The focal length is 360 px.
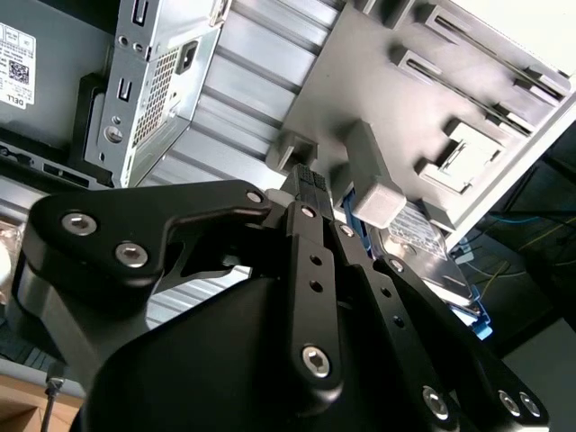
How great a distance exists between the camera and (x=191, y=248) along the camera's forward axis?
0.325 feet

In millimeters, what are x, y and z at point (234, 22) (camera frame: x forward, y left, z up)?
(312, 46, 170)

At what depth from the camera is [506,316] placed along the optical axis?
1647 mm

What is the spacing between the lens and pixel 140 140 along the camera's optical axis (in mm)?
267

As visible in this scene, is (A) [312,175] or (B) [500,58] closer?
(A) [312,175]

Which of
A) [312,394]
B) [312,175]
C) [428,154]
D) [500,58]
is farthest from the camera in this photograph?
[428,154]

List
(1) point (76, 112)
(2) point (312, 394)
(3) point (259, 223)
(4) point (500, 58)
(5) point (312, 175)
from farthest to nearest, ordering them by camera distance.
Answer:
(4) point (500, 58)
(1) point (76, 112)
(5) point (312, 175)
(3) point (259, 223)
(2) point (312, 394)

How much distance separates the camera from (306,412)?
6.0 centimetres

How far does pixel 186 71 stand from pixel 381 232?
0.711 ft

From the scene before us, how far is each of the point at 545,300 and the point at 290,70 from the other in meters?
1.790

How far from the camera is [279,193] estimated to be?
14.0 cm

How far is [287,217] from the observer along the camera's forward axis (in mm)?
118

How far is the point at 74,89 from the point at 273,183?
0.761ft

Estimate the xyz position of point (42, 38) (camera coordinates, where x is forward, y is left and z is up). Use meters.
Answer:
(0.180, 0.125, 0.090)

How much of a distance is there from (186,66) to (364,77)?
15.8 cm

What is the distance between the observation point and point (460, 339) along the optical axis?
0.094 metres

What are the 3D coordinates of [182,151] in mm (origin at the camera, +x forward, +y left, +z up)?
(382, 112, 67)

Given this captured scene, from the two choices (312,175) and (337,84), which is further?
(337,84)

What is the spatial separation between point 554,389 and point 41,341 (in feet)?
6.489

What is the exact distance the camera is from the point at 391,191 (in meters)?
0.235

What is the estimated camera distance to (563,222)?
1.360 meters

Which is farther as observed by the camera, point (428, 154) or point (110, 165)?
point (428, 154)

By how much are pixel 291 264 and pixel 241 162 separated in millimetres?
309
